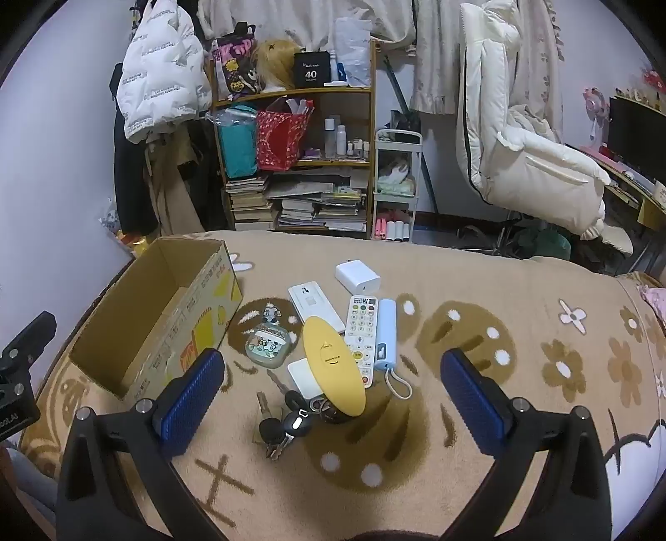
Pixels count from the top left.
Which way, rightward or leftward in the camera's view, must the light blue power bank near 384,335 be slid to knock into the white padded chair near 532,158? Rightward.
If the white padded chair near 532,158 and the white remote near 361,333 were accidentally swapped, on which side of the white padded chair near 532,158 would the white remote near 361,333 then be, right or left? Right.
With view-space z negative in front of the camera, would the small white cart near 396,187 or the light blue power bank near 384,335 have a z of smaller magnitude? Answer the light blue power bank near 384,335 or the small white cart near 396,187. The light blue power bank.
